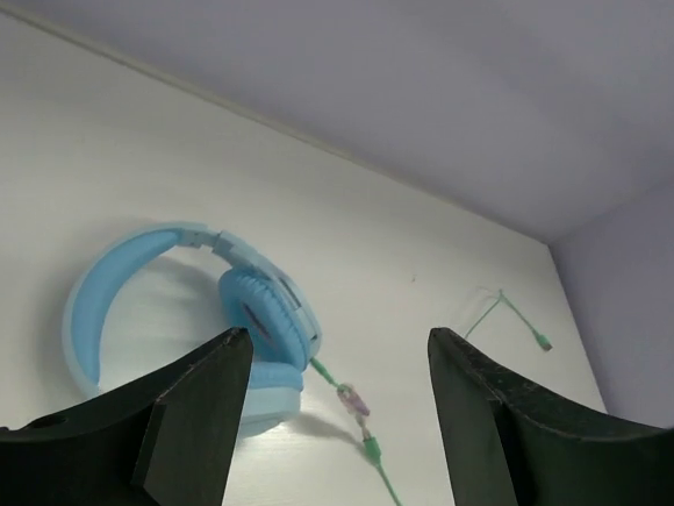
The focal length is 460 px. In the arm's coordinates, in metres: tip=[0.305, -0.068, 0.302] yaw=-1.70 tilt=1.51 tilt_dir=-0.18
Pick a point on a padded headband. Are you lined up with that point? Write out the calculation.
Padded headband: at (92, 296)
Spot straight below the gripper: (129, 485)
Error right in the image ~ -0.071 m
Error up in the image ~ 0.125 m
Image right, in the arm's axes = (cos(yaw), sin(yaw)) = (cos(-1.70), sin(-1.70)) = (-0.129, -0.992)
Image up, in the arm's axes = (-sin(yaw), cos(yaw)) = (0.992, -0.129)
Move = error right * image right + error up * image up = -0.071 * (-0.129, -0.992) + 0.125 * (0.992, -0.129) = (0.133, 0.054) m
Target = tip + move = (0.305, -0.068) + (0.133, 0.054) = (0.438, -0.014) m
Length of the move = sqrt(0.133**2 + 0.054**2) = 0.144 m
Lined up (within 0.02 m)? 0.144 >= 0.02, so no
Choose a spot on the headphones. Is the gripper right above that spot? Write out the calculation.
Headphones: at (263, 301)
Spot straight below the gripper: (129, 485)
Error right in the image ~ 0.056 m
Error up in the image ~ 0.143 m
Image right, in the arm's axes = (cos(yaw), sin(yaw)) = (cos(-1.70), sin(-1.70)) = (-0.129, -0.992)
Image up, in the arm's axes = (-sin(yaw), cos(yaw)) = (0.992, -0.129)
Move = error right * image right + error up * image up = 0.056 * (-0.129, -0.992) + 0.143 * (0.992, -0.129) = (0.135, -0.074) m
Target = tip + move = (0.305, -0.068) + (0.135, -0.074) = (0.440, -0.142) m
Length of the move = sqrt(0.135**2 + (-0.074)**2) = 0.154 m
Lined up (within 0.02 m)? 0.154 >= 0.02, so no
